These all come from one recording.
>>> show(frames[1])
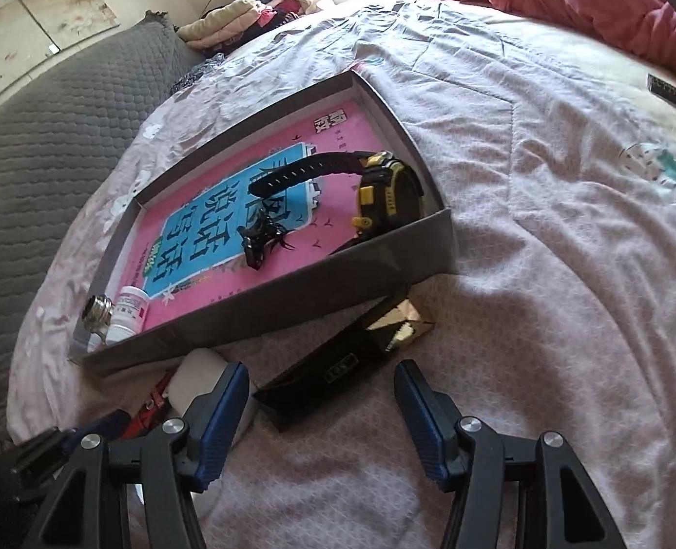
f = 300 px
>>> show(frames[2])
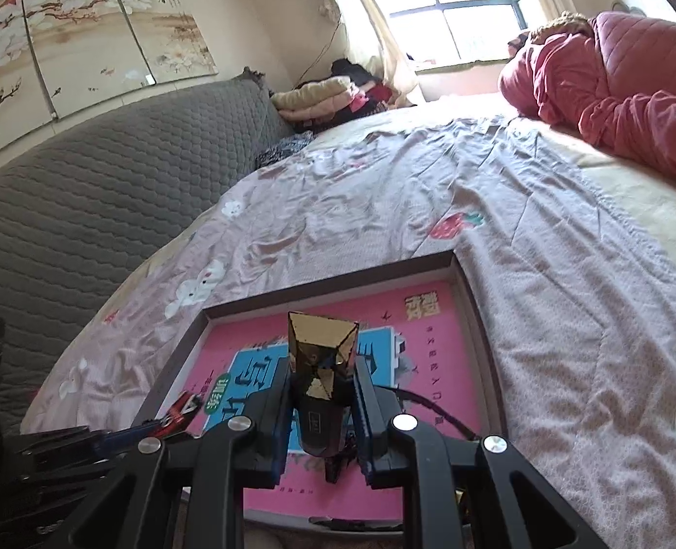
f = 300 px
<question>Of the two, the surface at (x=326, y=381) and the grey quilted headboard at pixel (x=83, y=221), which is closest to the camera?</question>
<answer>The surface at (x=326, y=381).</answer>
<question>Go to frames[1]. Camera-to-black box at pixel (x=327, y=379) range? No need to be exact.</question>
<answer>Approximately 12 cm.</answer>
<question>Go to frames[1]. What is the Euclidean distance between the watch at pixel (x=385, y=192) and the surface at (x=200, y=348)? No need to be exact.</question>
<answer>Approximately 13 cm.</answer>
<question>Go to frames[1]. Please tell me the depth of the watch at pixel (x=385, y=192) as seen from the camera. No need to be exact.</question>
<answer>Approximately 11 cm.</answer>
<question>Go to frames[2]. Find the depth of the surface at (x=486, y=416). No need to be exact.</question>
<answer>Approximately 15 cm.</answer>
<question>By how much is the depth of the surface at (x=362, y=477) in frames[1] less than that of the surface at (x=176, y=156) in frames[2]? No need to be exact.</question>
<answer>87 cm.</answer>
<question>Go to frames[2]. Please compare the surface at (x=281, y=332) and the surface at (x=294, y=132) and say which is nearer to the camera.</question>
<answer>The surface at (x=281, y=332).</answer>
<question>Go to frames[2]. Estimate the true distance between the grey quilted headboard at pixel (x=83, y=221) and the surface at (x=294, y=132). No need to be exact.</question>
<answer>Approximately 145 cm.</answer>
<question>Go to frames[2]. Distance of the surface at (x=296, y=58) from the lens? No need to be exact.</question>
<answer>Approximately 222 cm.</answer>
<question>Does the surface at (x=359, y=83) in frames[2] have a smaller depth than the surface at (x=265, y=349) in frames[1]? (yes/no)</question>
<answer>No.</answer>
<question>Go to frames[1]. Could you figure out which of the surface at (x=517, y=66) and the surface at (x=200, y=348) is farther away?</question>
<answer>The surface at (x=517, y=66).</answer>
